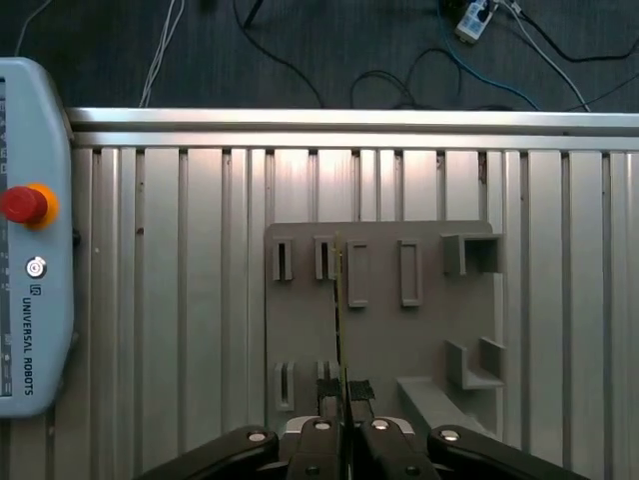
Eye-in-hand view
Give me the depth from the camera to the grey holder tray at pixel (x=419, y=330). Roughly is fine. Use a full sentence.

The grey holder tray at pixel (x=419, y=330) sits 14 in from the camera.

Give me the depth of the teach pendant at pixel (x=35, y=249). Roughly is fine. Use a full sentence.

The teach pendant at pixel (x=35, y=249) sits 13 in from the camera.

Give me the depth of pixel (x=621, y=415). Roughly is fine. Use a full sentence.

Pixel (x=621, y=415) sits 14 in from the camera.

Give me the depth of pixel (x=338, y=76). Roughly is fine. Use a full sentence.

Pixel (x=338, y=76) sits 48 in from the camera.

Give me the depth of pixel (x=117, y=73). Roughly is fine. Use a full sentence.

Pixel (x=117, y=73) sits 47 in from the camera.

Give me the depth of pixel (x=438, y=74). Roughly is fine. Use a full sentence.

Pixel (x=438, y=74) sits 48 in from the camera.

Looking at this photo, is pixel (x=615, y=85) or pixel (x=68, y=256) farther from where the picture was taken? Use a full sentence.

Between pixel (x=615, y=85) and pixel (x=68, y=256), the one lying at greater depth is pixel (x=615, y=85).

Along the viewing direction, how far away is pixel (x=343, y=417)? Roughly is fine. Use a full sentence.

The camera sees pixel (x=343, y=417) at a depth of 5 in.

